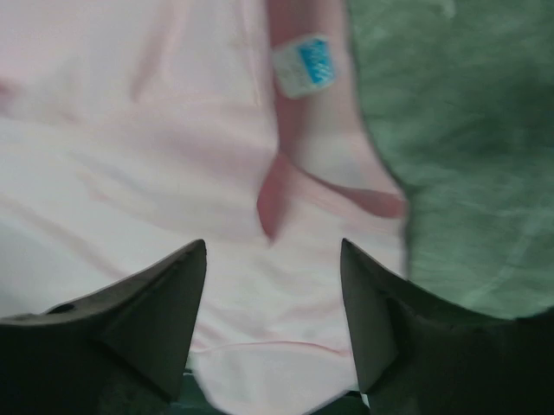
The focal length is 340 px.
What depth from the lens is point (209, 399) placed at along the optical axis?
0.366m

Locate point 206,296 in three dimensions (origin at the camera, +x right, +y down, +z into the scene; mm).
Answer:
(-68, 80, 298)

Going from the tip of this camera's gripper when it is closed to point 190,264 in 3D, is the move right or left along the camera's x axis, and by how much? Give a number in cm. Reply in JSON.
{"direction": "left", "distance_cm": 2.9}

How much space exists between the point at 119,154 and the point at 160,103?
61mm

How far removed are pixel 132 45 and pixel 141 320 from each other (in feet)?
0.592

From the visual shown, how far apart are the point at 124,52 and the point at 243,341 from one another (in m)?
0.254

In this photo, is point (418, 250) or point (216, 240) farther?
point (216, 240)

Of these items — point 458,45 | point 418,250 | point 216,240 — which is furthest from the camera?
point 216,240

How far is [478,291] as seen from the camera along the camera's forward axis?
0.209m

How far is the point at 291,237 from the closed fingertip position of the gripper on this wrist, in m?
0.087

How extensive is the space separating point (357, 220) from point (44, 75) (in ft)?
0.770

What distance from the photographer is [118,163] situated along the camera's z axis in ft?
0.833

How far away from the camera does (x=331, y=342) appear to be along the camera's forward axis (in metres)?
0.276

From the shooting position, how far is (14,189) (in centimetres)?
31.4

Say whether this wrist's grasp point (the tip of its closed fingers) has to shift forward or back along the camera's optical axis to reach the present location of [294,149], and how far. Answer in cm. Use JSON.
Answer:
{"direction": "forward", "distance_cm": 5.2}

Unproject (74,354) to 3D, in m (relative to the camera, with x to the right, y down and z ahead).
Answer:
(-0.036, 0.026, 0.058)

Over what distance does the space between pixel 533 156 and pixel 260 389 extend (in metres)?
0.309

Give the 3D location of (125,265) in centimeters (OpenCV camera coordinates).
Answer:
(-15.0, 5.7, 31.9)

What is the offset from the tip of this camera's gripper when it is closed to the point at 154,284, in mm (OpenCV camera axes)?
(-30, 3, -56)

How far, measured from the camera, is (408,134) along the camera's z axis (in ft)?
0.578

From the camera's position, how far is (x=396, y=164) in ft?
0.610

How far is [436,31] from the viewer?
15.0cm

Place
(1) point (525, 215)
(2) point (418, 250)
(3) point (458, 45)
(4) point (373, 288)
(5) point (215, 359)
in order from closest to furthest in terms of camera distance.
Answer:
(4) point (373, 288)
(3) point (458, 45)
(1) point (525, 215)
(2) point (418, 250)
(5) point (215, 359)

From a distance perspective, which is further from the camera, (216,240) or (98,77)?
(216,240)

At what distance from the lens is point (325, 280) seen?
0.245 m

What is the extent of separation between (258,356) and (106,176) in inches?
8.24

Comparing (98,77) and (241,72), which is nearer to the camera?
(241,72)
